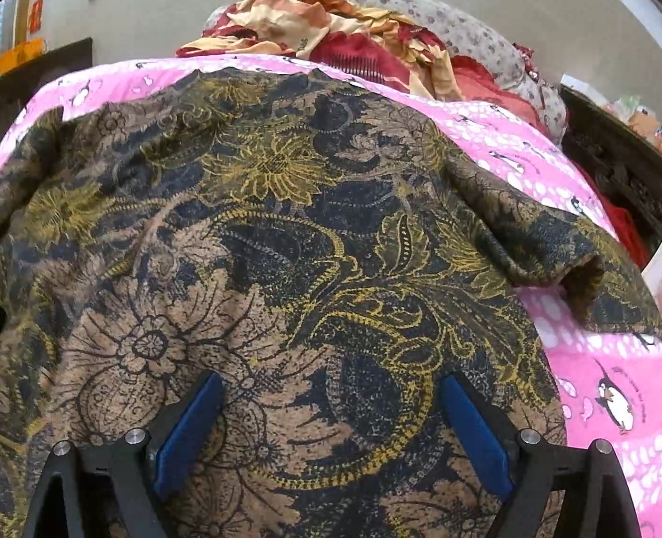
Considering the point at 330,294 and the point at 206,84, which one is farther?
the point at 206,84

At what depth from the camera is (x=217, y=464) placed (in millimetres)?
80

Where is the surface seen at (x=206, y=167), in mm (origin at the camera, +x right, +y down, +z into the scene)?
(-85, -71, 181)

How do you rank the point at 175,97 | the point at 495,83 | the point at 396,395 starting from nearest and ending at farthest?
the point at 396,395 → the point at 175,97 → the point at 495,83

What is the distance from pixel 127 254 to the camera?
12.8 cm

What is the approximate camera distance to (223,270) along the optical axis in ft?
0.432

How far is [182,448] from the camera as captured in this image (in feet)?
0.221

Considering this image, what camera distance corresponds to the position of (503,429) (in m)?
0.067

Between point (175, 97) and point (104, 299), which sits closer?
point (104, 299)

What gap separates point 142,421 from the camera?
0.259ft

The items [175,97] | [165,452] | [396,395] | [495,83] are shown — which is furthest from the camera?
[495,83]

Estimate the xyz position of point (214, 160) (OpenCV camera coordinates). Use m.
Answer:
(-0.081, -0.078, 0.186)

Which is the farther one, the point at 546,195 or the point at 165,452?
the point at 546,195

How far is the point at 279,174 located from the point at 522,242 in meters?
0.159

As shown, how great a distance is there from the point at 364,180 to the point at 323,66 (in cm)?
36.5

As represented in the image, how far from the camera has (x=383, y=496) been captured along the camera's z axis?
76 millimetres

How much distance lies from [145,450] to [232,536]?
4.3cm

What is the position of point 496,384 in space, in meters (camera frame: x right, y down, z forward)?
(0.069, 0.047, 0.102)

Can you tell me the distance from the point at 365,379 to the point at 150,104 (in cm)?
32.1

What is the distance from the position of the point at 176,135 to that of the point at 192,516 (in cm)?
24.9

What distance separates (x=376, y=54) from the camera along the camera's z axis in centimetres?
59.3

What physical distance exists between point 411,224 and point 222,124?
0.566ft

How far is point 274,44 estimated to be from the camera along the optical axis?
405 mm
